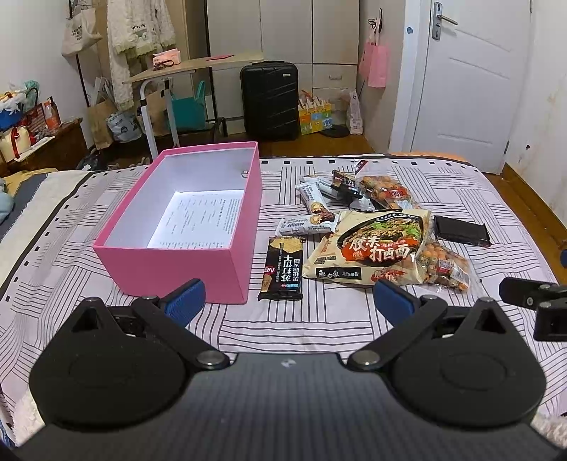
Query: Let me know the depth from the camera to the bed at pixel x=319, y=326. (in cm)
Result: Close to 30.6 cm.
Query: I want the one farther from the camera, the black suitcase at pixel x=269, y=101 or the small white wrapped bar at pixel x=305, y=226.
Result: It's the black suitcase.
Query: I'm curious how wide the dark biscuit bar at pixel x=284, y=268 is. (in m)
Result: Maybe 0.052 m.
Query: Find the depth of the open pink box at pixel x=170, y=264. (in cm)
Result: Looks like 29.1 cm.
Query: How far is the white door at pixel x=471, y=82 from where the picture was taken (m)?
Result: Looks like 1.096 m.
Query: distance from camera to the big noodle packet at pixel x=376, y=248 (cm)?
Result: That's 31.8 cm.
